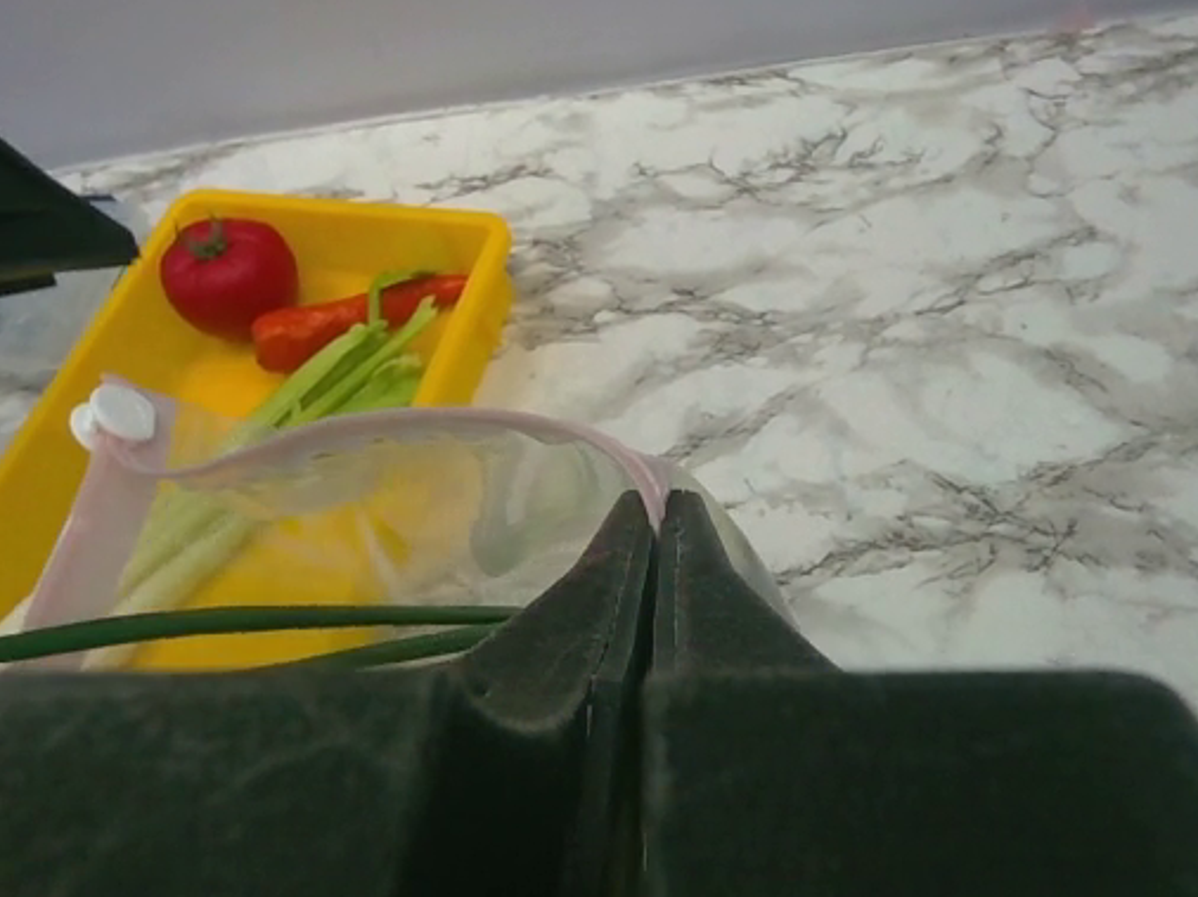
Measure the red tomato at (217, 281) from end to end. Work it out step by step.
Actual size ≈ 7.7 cm
Opposite edges: (180, 311), (279, 233)
Size in the image = √((279 - 180)² + (311 - 233)²) = 126 px
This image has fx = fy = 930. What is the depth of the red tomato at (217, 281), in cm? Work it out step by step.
Depth = focal length × actual size / size in the image = 930 × 7.7 / 126 = 56.8 cm
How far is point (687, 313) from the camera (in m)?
0.583
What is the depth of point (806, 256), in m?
0.593
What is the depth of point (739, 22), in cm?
67.5
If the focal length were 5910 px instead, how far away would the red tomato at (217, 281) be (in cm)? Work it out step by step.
Depth = focal length × actual size / size in the image = 5910 × 7.7 / 126 = 361.2 cm
